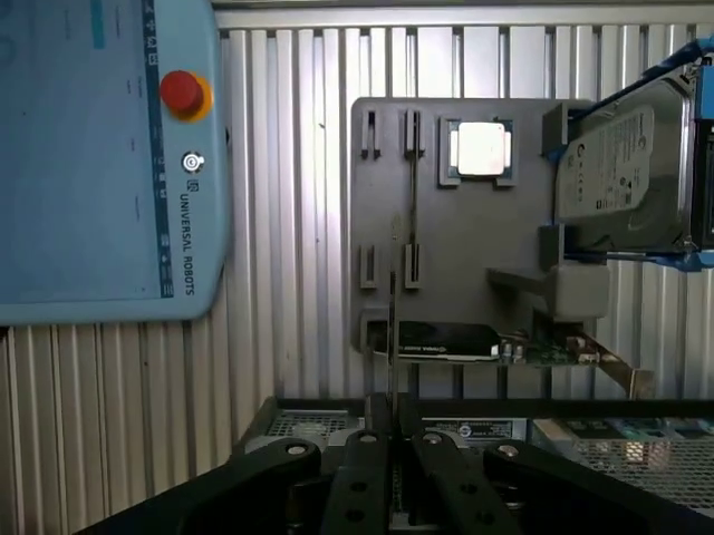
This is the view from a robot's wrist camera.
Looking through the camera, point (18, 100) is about 0.342 meters away.
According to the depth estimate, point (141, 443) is 0.396 meters from the camera.
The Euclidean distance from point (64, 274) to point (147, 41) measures 0.196 meters.
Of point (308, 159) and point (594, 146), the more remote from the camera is point (308, 159).
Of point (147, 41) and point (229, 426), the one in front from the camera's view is point (147, 41).
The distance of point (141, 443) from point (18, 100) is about 0.304 meters.
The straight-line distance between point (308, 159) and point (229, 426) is 0.248 meters.
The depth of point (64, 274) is 0.351 meters.
